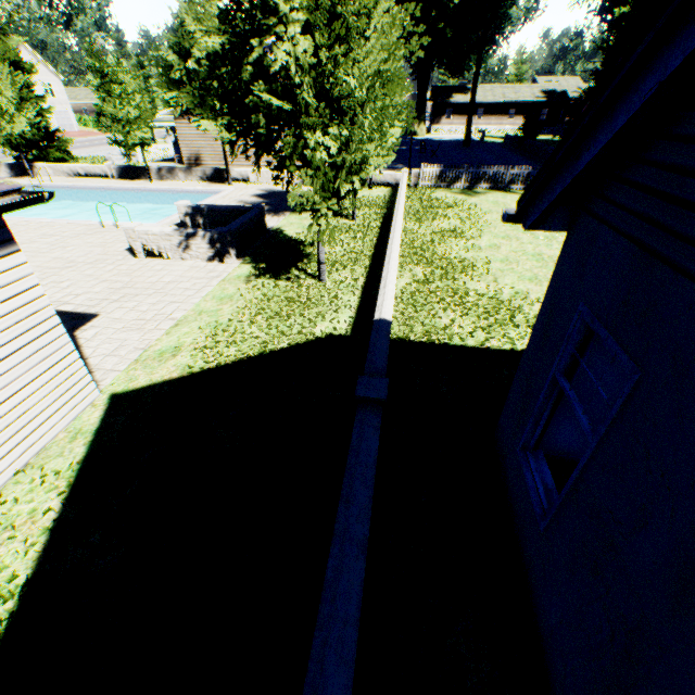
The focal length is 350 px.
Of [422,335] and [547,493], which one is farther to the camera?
[422,335]

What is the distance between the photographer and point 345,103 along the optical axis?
7.36 m

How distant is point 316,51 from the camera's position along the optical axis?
23.8ft

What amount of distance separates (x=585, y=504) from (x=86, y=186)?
29.5 metres

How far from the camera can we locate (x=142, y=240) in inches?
454

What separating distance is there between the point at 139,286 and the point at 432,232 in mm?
10726

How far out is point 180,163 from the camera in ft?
99.8

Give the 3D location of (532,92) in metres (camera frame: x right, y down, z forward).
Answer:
(30.12, -41.43, 56.53)

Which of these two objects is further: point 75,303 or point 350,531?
point 75,303

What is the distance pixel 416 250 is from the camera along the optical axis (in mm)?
12500

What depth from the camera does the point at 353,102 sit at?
686 cm

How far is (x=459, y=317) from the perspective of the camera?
338 inches

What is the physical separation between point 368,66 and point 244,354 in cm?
661

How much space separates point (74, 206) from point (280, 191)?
1463 centimetres

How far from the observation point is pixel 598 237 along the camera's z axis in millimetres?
2975

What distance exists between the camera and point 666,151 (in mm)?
2281

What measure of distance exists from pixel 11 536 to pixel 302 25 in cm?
914

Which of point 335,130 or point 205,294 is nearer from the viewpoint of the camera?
point 335,130

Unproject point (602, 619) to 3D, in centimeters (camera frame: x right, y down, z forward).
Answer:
(182, 195, 249)

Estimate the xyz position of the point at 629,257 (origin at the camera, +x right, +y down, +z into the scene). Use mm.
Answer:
(2070, -658, 2553)

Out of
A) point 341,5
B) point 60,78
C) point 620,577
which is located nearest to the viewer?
point 620,577

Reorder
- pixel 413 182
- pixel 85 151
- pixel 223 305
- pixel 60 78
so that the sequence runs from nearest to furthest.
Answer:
pixel 223 305, pixel 413 182, pixel 85 151, pixel 60 78

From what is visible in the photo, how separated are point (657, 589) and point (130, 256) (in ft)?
47.1
